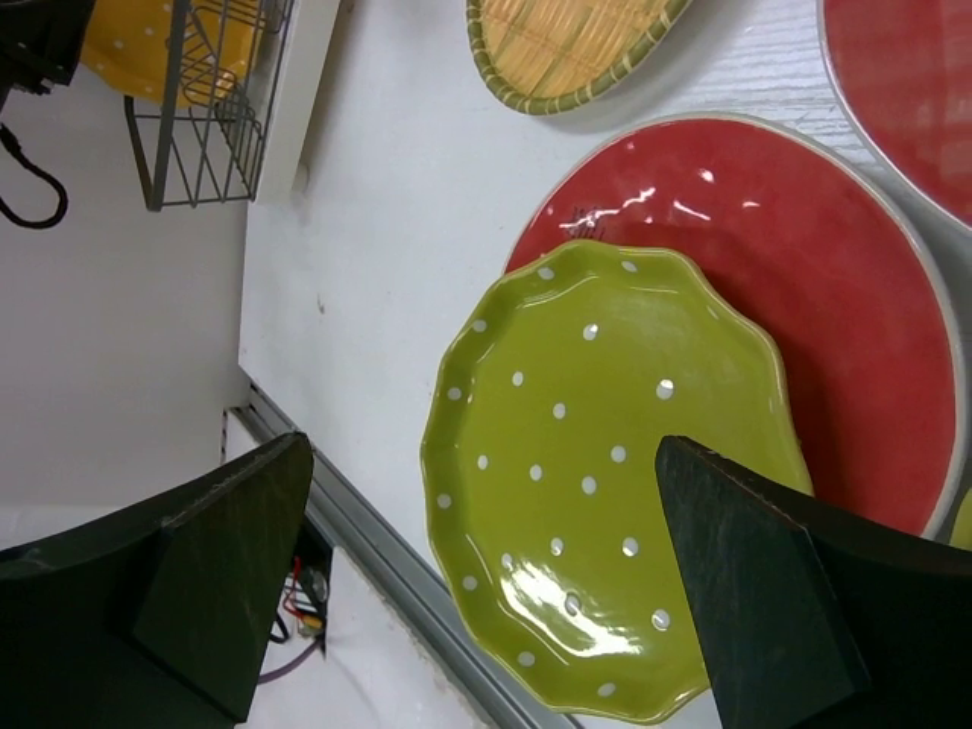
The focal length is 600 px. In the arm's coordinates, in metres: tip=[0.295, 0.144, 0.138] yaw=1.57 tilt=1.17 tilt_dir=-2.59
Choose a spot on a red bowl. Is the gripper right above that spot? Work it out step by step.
Red bowl: at (814, 257)
Spot straight below the gripper: (720, 426)
Offset right in the image ≈ 0.032 m
Offset up in the image ≈ 0.056 m
Image right, in the arm's axes = (cos(yaw), sin(yaw)) = (cos(1.57), sin(1.57)) = (0.001, 1.000)
Image up, in the arm's axes = (-sin(yaw), cos(yaw)) = (-1.000, 0.001)
Move = offset right × image right + offset up × image up = 0.032 × (0.001, 1.000) + 0.056 × (-1.000, 0.001) = (-0.056, 0.032) m
Goal = tip + move = (0.295, 0.144) + (-0.056, 0.032) = (0.239, 0.176) m
Distance to move = √((-0.056)² + 0.032²) = 0.064 m
Lined up (within 0.02 m)? 0.064 ≥ 0.02, so no
